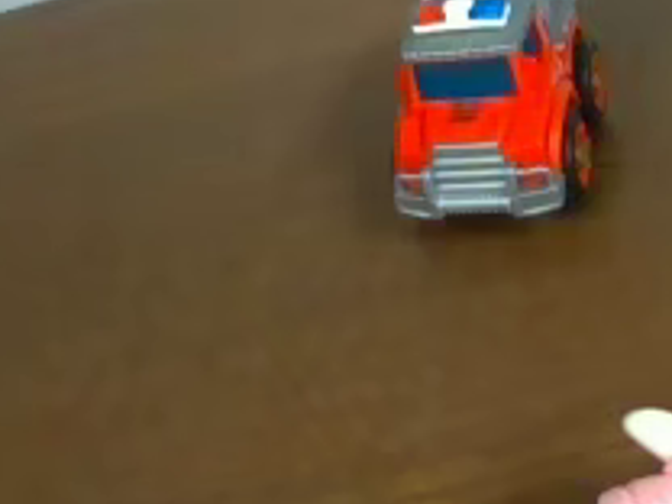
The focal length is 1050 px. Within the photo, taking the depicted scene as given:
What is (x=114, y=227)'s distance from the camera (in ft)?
1.39

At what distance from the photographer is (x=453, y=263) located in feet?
1.13

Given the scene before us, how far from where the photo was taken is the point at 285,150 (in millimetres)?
427

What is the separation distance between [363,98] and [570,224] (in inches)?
5.13

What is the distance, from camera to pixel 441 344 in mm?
320

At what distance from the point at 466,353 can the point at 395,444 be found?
0.04 metres

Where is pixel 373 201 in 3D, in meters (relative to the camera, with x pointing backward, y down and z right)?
(-0.385, -0.019, 0.015)

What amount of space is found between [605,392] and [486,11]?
12.0cm

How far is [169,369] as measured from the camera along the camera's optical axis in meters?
0.35

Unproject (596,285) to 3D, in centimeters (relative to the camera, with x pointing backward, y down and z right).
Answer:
(-31.6, 1.0, 8.0)

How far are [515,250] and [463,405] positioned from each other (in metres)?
0.07

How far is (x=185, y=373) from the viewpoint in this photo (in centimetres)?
34.6

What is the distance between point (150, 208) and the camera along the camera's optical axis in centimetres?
42.6

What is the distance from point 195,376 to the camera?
0.34m

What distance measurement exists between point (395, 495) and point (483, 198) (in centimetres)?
9.9

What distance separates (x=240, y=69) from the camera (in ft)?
1.61

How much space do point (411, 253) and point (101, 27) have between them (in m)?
0.29

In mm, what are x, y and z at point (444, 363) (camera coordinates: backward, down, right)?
(-313, 33, 33)
